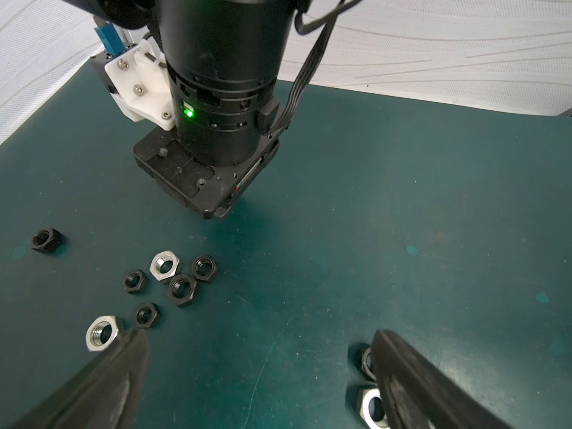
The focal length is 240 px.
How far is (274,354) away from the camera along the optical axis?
0.615 ft

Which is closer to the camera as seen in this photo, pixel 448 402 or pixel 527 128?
pixel 448 402

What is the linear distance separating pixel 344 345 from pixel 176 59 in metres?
0.21

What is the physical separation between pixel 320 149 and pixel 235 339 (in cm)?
20.4

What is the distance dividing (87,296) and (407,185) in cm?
32.2

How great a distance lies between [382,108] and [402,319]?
237mm

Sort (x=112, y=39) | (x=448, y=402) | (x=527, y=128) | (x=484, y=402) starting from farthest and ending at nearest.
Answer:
1. (x=527, y=128)
2. (x=484, y=402)
3. (x=112, y=39)
4. (x=448, y=402)

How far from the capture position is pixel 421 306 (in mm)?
213

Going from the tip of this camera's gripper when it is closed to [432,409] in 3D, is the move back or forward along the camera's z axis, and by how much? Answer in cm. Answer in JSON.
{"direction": "back", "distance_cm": 2.2}

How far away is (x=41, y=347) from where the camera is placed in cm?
17.3

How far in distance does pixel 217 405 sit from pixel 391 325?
144 mm

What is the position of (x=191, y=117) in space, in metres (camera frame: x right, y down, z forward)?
(-0.053, -0.050, 0.126)

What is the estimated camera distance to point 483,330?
0.21 meters

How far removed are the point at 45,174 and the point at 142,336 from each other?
28.0cm

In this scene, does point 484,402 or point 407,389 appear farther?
point 484,402

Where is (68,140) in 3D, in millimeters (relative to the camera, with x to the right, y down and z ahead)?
(-269, -86, 265)

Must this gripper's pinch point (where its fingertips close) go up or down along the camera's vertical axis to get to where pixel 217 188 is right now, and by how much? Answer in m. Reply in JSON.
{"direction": "up", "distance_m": 0.064}

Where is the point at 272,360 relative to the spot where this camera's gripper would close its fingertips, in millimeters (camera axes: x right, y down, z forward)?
(0, 56, 89)

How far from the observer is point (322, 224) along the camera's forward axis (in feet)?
0.79

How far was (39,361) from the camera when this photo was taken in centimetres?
16.9

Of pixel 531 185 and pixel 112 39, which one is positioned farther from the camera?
pixel 531 185

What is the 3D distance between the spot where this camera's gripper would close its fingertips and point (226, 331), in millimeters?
109

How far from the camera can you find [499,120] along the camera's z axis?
32.0 centimetres

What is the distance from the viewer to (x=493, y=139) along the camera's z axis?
30.5 centimetres

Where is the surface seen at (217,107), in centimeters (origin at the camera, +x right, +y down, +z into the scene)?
(-3.6, -5.1, 11.8)

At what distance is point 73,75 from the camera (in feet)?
1.05

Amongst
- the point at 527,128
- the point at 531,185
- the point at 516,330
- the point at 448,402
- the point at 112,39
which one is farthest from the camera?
the point at 527,128
